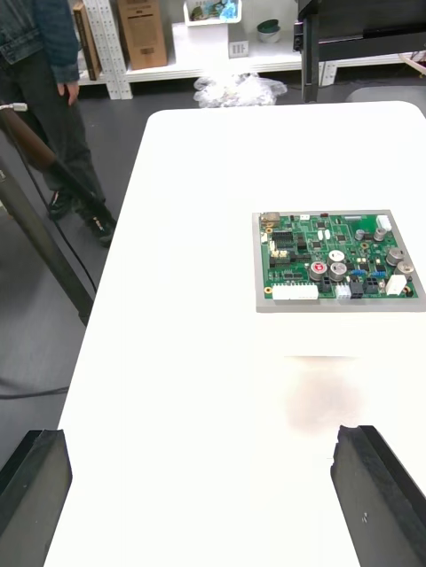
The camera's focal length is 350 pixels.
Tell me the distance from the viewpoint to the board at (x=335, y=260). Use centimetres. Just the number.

42.8

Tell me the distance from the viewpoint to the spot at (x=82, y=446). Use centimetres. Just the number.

47.1

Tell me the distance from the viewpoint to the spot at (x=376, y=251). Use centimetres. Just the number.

44.9

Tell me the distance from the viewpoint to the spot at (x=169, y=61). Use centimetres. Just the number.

236.0

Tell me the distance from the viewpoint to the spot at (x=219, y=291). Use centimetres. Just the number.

61.4

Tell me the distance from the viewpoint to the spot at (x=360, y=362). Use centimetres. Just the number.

51.9

